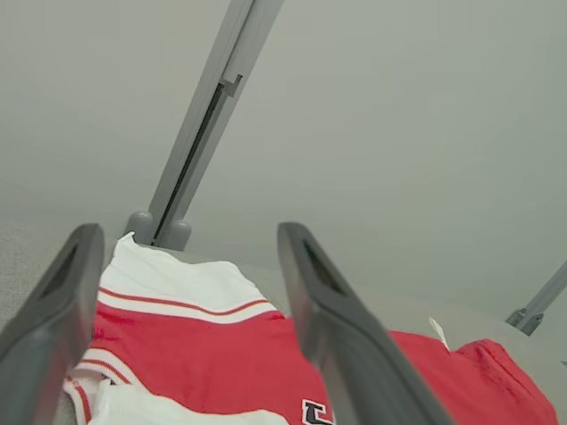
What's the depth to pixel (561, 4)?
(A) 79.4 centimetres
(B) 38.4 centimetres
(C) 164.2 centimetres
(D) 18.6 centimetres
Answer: (A) 79.4 centimetres
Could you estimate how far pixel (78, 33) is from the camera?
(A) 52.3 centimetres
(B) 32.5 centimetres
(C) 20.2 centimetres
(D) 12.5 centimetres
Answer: (A) 52.3 centimetres
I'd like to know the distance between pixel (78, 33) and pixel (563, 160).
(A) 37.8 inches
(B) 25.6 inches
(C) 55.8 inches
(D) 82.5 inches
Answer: (A) 37.8 inches
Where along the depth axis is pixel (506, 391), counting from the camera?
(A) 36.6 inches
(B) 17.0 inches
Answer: (B) 17.0 inches
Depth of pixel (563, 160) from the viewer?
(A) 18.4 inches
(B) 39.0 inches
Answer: (B) 39.0 inches
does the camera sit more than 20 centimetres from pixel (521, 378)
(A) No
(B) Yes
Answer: (B) Yes
